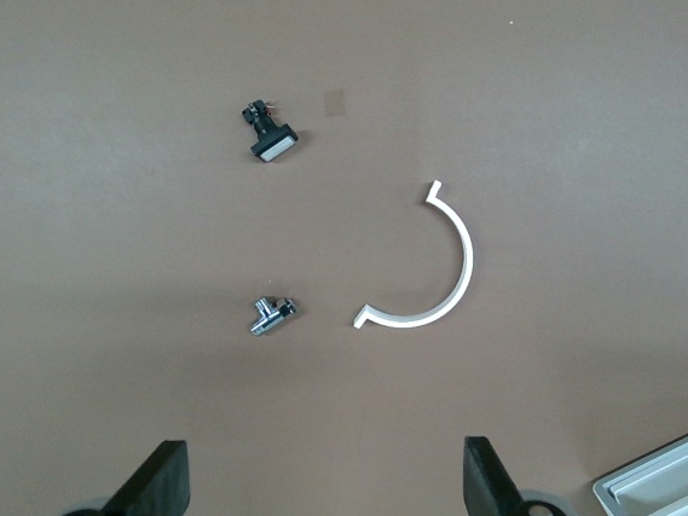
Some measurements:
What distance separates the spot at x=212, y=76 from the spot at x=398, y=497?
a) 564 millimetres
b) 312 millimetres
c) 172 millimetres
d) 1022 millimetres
a
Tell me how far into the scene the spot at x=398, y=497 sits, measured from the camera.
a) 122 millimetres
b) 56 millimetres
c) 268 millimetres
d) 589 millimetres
d
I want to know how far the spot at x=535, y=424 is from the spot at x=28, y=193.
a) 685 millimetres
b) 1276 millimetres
a
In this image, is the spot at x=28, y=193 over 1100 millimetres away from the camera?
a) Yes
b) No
b
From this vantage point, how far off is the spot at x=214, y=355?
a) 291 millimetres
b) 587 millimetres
b
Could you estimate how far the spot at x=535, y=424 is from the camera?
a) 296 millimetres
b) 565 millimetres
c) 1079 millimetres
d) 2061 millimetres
b
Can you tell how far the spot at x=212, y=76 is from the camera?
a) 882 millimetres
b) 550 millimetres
b
